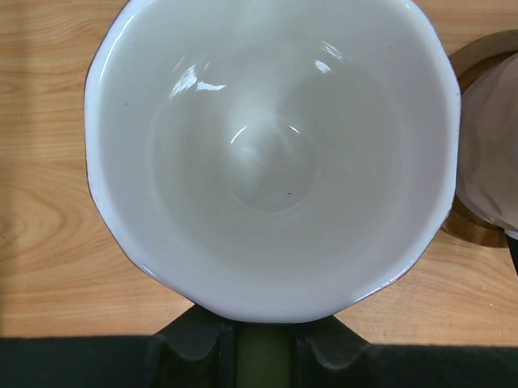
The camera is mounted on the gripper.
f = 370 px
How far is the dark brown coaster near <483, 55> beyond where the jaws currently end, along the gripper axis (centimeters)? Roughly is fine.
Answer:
10
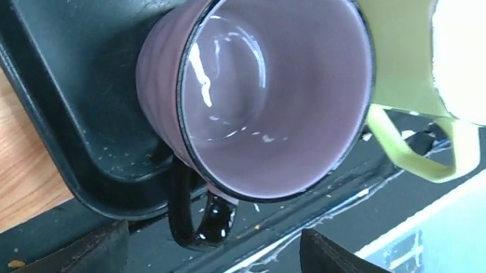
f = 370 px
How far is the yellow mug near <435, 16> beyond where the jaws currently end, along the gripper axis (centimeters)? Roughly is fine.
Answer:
4
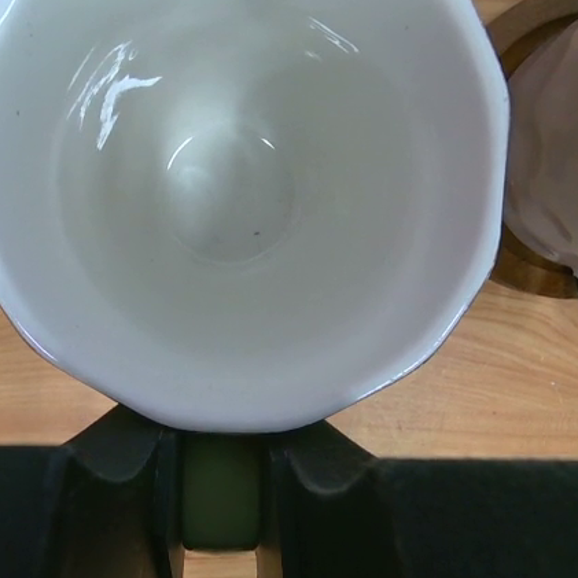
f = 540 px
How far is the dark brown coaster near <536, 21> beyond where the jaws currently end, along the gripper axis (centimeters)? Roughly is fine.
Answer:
11
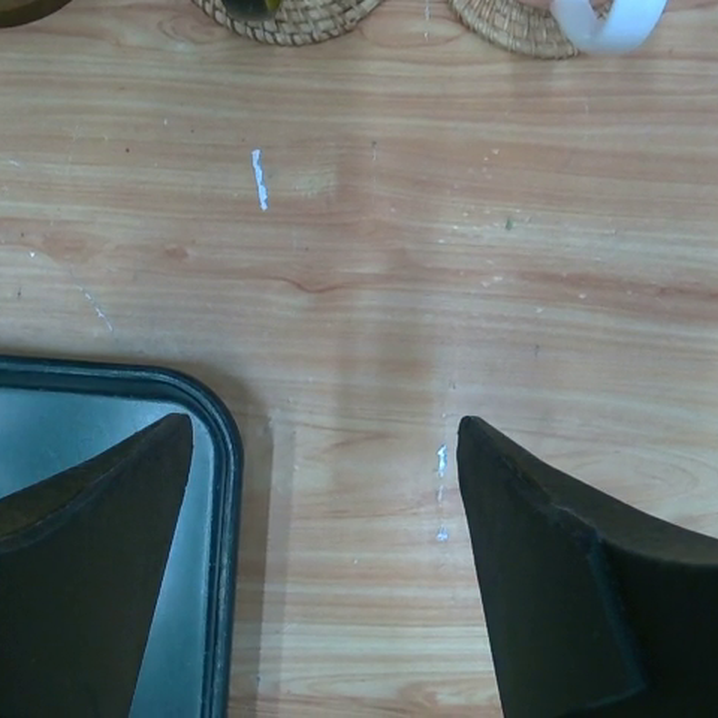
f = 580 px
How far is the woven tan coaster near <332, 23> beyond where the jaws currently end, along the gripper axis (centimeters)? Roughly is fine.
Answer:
18
